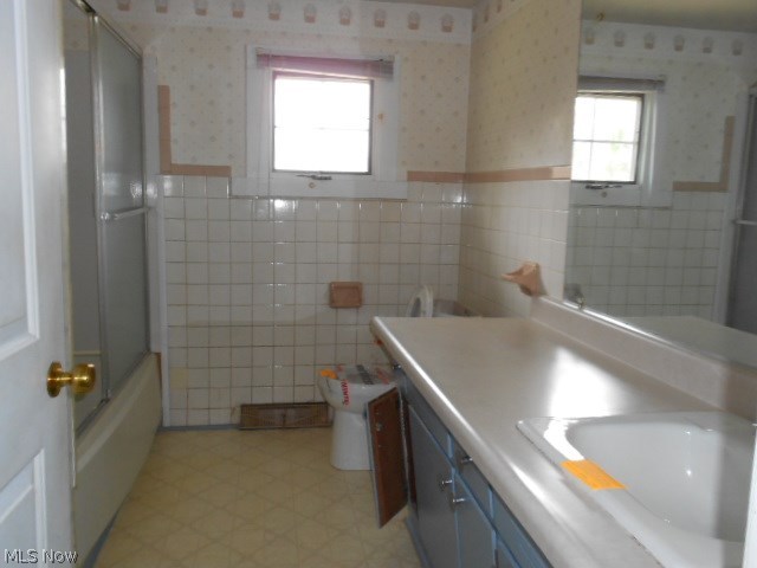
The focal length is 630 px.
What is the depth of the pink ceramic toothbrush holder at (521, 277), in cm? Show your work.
Endpoints: (502, 277), (542, 277)
Physical size ≈ 15.3 cm
Apparent size = 542 - 502 = 40 px
Distance = focal length × physical size / apparent size = 630 × 15.3 / 40 = 241.0 cm
